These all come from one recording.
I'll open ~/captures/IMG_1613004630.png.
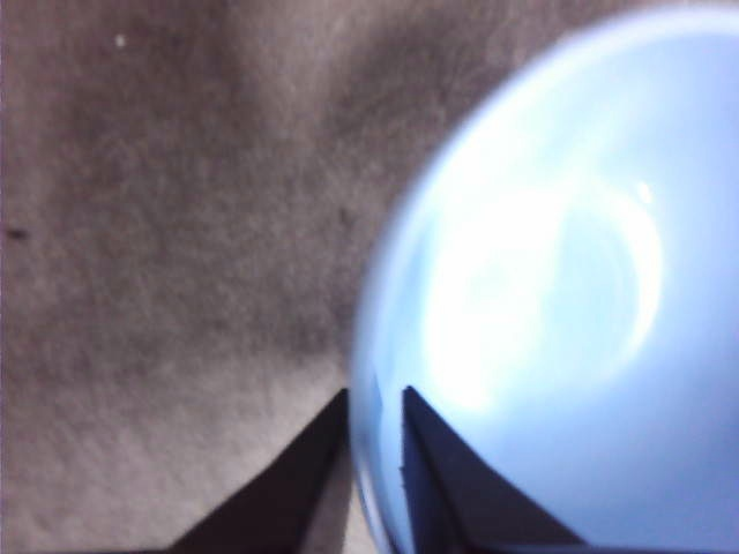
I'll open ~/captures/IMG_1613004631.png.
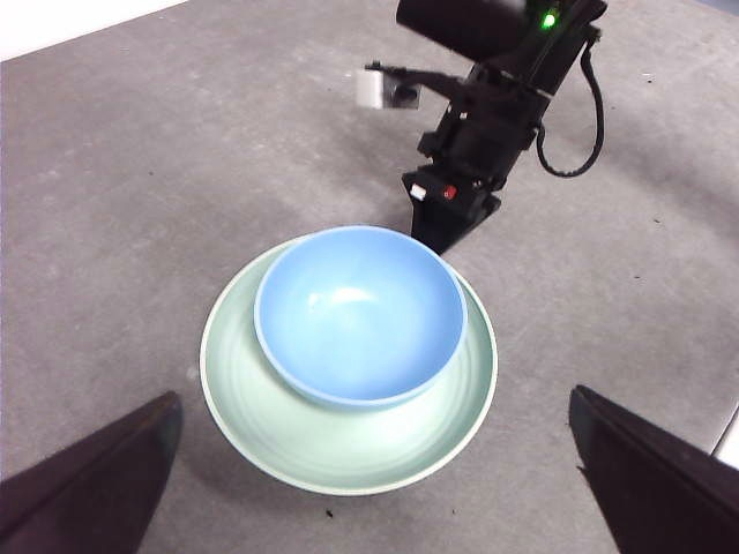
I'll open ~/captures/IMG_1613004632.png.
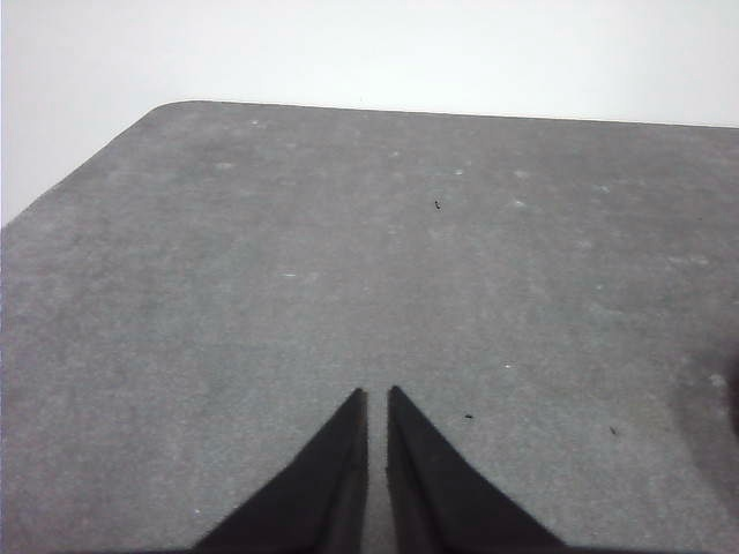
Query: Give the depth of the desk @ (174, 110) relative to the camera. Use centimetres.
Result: 67cm from the camera.
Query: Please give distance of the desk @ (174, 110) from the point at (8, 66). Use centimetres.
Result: It's about 22cm.
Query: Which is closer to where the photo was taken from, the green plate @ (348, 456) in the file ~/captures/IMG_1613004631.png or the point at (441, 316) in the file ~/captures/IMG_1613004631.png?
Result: Looks like the green plate @ (348, 456) in the file ~/captures/IMG_1613004631.png.
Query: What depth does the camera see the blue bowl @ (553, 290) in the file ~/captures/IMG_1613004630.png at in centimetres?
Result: Approximately 15cm.
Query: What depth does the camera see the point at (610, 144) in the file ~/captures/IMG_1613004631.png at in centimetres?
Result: It's 57cm away.
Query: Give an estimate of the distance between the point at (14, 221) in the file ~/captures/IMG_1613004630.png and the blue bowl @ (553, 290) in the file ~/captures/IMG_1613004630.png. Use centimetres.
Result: They're about 13cm apart.
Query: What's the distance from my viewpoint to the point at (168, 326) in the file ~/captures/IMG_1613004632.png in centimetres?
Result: Approximately 32cm.
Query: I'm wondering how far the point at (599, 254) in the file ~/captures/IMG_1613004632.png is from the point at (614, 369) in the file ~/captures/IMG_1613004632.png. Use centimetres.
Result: Straight line: 14cm.
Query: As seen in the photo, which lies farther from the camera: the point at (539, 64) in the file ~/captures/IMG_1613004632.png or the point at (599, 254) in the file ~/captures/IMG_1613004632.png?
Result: The point at (539, 64) in the file ~/captures/IMG_1613004632.png is the more distant one.
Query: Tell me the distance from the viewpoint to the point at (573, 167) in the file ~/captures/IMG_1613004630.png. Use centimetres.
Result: Depth: 14cm.
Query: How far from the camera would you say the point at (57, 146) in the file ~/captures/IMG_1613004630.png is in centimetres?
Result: Roughly 11cm.
